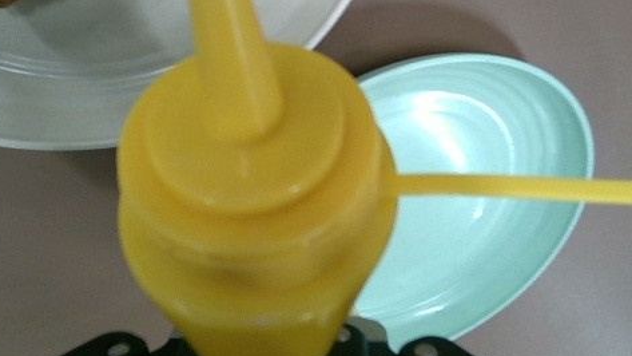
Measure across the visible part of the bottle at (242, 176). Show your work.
Physical size ~ 5.1 cm
Edges: (123, 135), (392, 228)
Size in pixels = sqrt((392 - 123)**2 + (228 - 135)**2) = 285 px
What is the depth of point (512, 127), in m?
0.262
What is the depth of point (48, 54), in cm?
17.9
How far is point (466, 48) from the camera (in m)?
0.239
